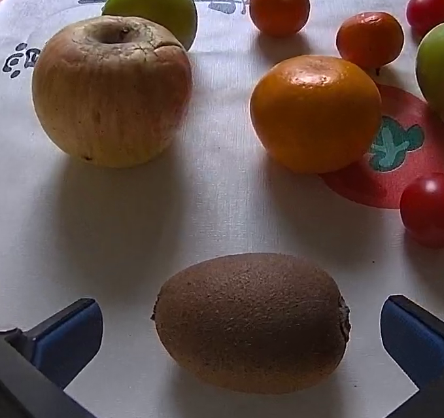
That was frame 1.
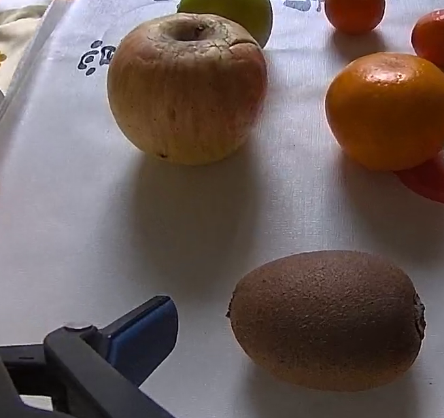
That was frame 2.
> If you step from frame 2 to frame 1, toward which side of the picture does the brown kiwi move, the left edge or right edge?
Left edge
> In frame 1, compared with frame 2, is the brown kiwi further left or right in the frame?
Left
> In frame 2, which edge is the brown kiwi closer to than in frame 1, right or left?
Right
